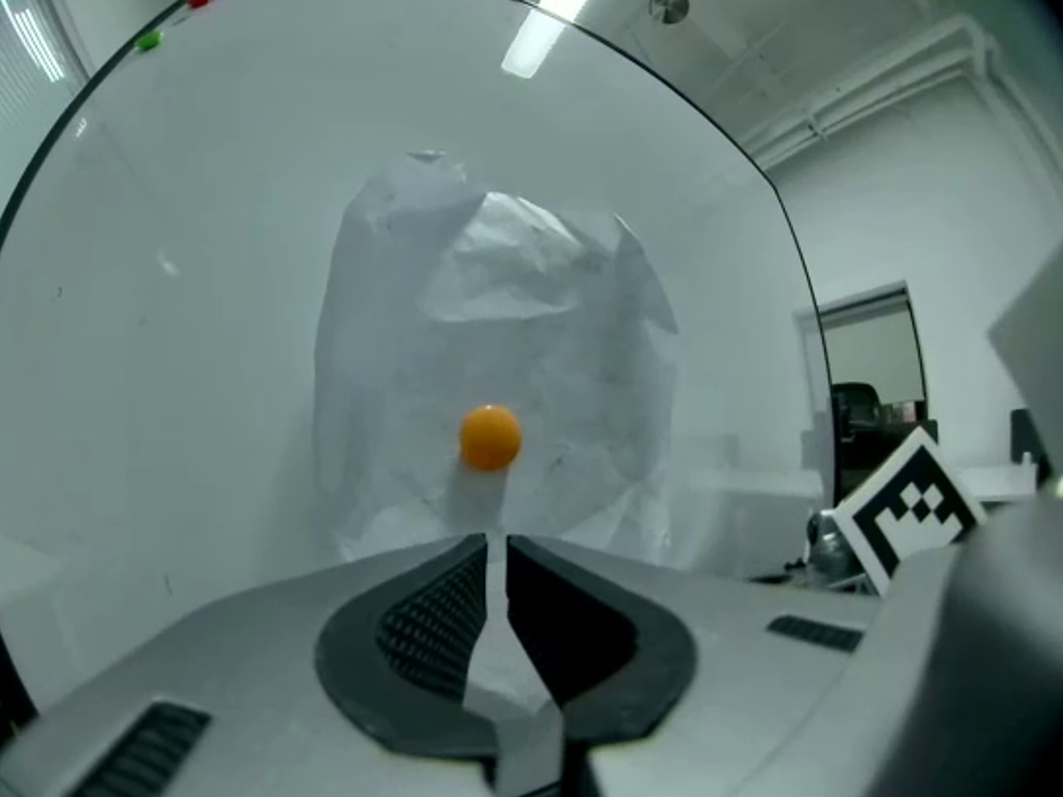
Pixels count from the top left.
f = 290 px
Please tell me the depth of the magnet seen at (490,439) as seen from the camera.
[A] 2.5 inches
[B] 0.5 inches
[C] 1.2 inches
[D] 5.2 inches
[D]

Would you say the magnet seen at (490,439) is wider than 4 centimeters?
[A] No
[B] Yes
[A]

